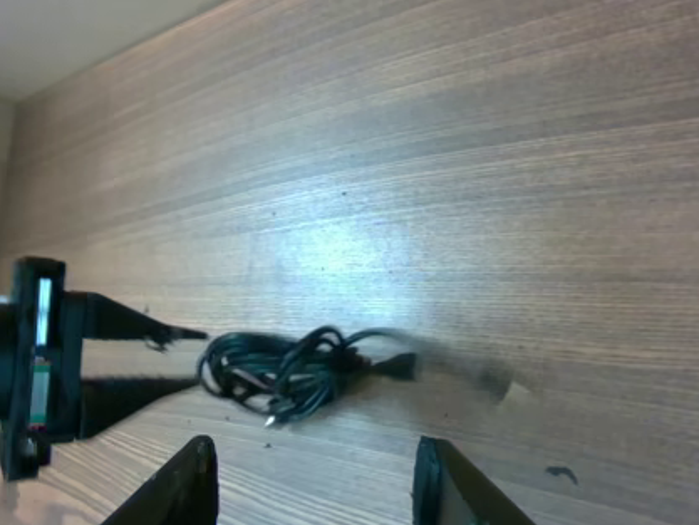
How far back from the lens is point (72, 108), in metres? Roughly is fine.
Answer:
0.81 m
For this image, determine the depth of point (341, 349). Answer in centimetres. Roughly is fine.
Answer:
44 cm
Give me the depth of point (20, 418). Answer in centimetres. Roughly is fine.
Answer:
23 cm
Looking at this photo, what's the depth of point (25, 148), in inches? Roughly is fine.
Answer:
35 in
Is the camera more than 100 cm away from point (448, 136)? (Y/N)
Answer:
N
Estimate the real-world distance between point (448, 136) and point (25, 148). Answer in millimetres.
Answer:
771 mm
